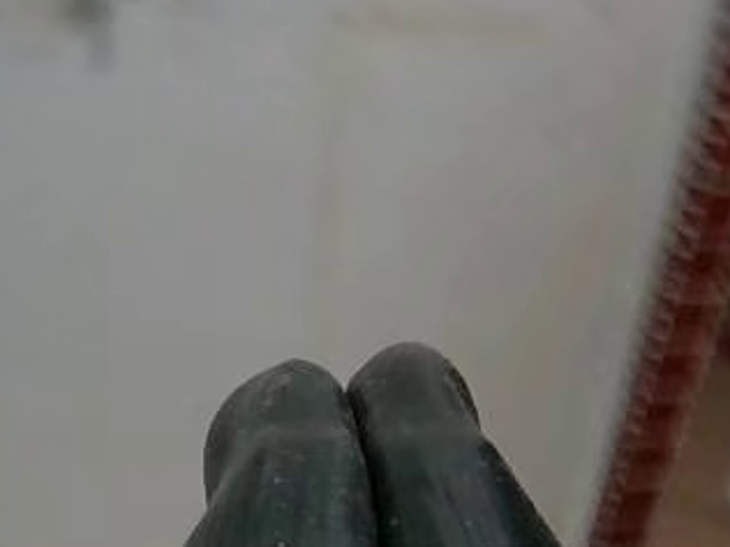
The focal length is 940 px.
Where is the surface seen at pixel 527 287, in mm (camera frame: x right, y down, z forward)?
(139, 13, 834)

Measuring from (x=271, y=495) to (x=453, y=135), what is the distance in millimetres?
726

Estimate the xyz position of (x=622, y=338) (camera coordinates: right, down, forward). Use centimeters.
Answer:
(23.0, 6.0, 87.3)

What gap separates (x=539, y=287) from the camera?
83.6 centimetres

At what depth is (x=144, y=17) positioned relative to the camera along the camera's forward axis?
0.645 metres

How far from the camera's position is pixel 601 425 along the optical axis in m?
0.901

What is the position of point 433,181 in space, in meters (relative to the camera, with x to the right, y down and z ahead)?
(0.054, -0.074, 0.785)

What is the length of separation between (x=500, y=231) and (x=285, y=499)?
75.8 centimetres

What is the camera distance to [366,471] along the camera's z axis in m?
0.076

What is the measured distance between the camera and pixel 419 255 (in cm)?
80.0

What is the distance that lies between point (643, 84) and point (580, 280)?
0.169 m

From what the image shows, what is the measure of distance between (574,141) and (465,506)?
30.19 inches

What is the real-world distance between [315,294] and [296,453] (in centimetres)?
71.6

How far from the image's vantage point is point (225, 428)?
3.44 inches

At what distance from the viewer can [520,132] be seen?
0.794 metres

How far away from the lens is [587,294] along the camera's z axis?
85.0 centimetres

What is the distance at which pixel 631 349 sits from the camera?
878mm
